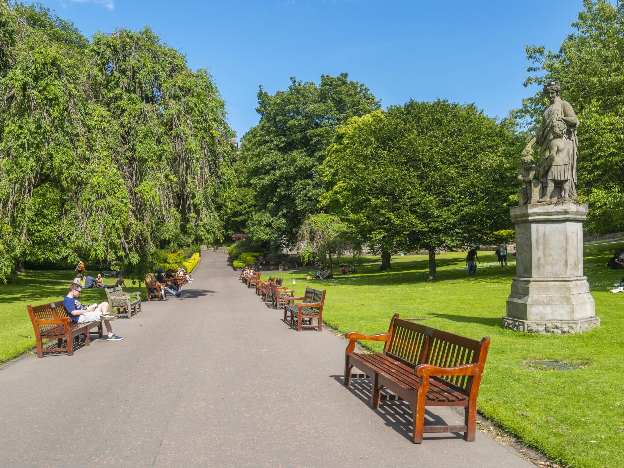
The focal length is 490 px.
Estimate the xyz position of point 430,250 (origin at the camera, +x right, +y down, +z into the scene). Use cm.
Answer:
(662, 95, 2762)

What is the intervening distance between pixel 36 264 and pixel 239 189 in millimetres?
28216

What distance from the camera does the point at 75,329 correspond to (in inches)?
375

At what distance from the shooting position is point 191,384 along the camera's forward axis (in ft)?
22.3

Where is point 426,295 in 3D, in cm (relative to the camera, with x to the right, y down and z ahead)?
(447, 239, 1923)

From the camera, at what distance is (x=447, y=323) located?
11525 mm

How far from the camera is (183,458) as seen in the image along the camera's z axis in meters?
4.29

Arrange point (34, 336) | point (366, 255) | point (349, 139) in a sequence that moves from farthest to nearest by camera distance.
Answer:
1. point (366, 255)
2. point (349, 139)
3. point (34, 336)

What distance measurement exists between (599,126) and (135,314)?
19671mm

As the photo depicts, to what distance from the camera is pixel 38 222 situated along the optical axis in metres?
21.6

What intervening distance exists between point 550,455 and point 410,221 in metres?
22.0

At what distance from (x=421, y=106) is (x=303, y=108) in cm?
1840

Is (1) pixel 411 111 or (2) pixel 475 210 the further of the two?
(1) pixel 411 111

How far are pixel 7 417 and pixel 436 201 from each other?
76.5 feet

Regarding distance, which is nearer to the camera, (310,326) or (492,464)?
(492,464)

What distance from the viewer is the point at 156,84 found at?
21.6 meters

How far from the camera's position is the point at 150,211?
19391mm

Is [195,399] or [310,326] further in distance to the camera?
[310,326]

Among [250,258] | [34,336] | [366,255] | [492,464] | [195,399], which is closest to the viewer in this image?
[492,464]

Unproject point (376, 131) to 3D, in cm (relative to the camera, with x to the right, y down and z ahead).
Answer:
(400, -635, 3075)

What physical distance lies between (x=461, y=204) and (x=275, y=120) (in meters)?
26.1

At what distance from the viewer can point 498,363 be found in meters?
7.45

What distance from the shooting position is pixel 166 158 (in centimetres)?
2012
